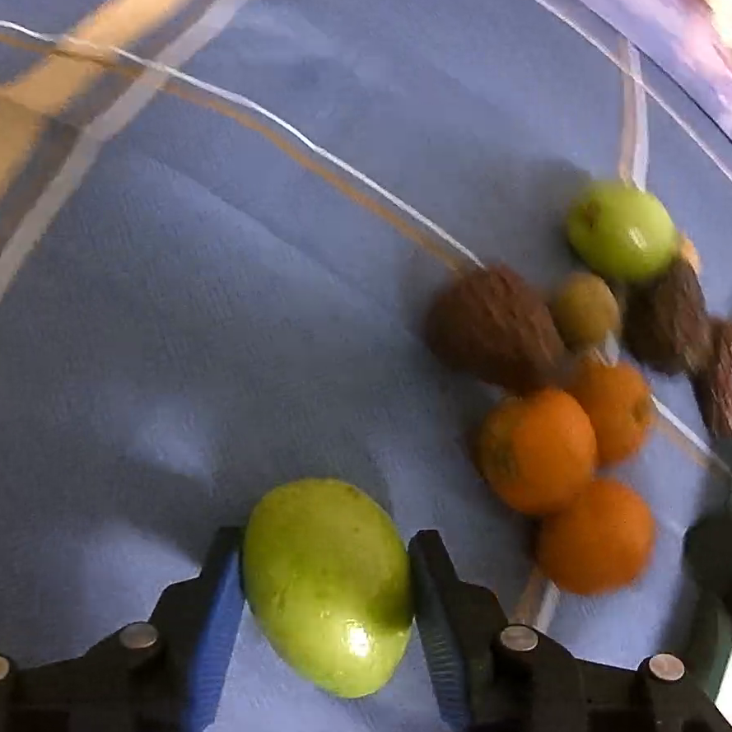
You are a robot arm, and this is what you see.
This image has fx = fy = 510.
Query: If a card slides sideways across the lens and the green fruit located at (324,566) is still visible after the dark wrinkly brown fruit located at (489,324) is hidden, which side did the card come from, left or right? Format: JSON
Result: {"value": "right"}
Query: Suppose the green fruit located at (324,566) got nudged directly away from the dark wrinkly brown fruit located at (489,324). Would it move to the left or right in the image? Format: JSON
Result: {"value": "left"}
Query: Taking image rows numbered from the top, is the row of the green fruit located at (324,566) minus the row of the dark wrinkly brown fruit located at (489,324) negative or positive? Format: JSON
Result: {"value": "positive"}
